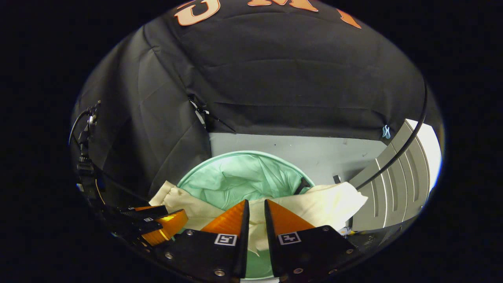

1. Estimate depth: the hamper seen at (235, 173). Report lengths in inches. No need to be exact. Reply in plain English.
The picture puts the hamper seen at (235, 173) at a depth of 15 in.
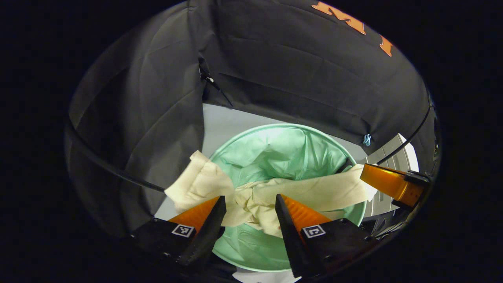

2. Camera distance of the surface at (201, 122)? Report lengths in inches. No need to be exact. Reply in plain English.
From the look of it, the surface at (201, 122) is 28 in from the camera.
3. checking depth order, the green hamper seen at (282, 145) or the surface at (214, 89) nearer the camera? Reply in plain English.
From the camera's viewpoint, the closer of the green hamper seen at (282, 145) and the surface at (214, 89) is the green hamper seen at (282, 145).
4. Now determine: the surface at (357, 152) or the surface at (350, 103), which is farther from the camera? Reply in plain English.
Depth comparison of the surface at (357, 152) and the surface at (350, 103): the farther is the surface at (357, 152).
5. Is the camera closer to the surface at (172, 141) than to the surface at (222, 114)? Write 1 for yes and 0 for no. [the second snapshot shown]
1
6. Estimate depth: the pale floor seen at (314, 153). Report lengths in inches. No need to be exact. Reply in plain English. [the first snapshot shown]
From where the picture was taken, the pale floor seen at (314, 153) is about 34 in away.
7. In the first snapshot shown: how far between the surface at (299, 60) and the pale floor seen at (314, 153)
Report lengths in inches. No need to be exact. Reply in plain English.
The segment joining the surface at (299, 60) and the pale floor seen at (314, 153) has a length of 28 in.
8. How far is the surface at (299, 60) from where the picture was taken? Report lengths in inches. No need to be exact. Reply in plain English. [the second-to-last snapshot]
The surface at (299, 60) is at a depth of 19 in.
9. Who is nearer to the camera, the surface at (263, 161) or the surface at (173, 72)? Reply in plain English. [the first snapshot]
Between the surface at (263, 161) and the surface at (173, 72), the lens is nearest to the surface at (263, 161).
